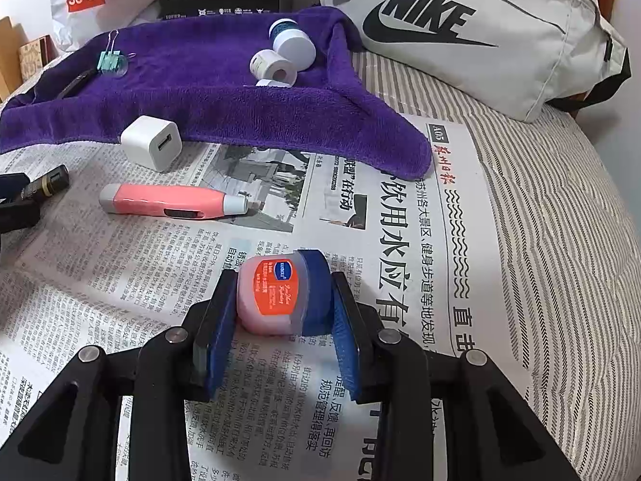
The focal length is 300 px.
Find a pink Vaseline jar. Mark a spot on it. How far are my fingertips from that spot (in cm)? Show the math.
Where the fingertips would meet: pixel (285, 286), depth ≈ 12.9 cm
Pink Vaseline jar: pixel (283, 293), depth ≈ 10.4 cm
Ahead = object depth - fingertip depth = 10.4 - 12.9 = -2.5 cm
Right of the fingertips ≈ -0.1 cm
Down from the fingertips ≈ -0.4 cm
Straight-line distance = √(ahead² + right² + down²) = √((-2.5)² + (-0.1)² + (-0.4)²) = 2.5 cm
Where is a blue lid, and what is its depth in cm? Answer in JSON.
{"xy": [318, 319], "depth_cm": 10.0}
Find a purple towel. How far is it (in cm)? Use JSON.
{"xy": [187, 74], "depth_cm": 25.6}
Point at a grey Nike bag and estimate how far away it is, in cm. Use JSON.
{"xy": [465, 5], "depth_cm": 19.4}
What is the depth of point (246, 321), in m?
0.103
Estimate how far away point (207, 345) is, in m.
0.072
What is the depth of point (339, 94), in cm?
15.9
